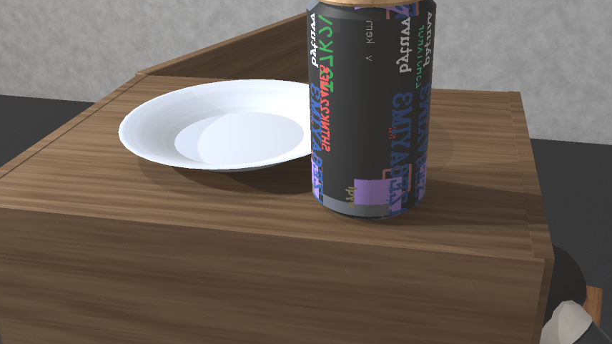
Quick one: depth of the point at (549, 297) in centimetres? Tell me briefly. Looks like 71.3 cm.
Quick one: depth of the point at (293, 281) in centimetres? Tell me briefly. Looks like 35.9 cm.
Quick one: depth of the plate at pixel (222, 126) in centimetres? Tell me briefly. Looks like 48.0 cm.
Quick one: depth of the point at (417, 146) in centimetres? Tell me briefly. Looks like 34.1 cm.
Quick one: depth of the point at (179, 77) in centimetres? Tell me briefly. Looks like 60.4 cm.
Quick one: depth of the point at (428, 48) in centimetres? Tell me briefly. Looks like 32.0 cm.
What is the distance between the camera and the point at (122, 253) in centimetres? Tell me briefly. About 38.0 cm from the camera.
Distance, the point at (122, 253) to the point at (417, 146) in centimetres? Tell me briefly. The distance is about 19.0 cm.
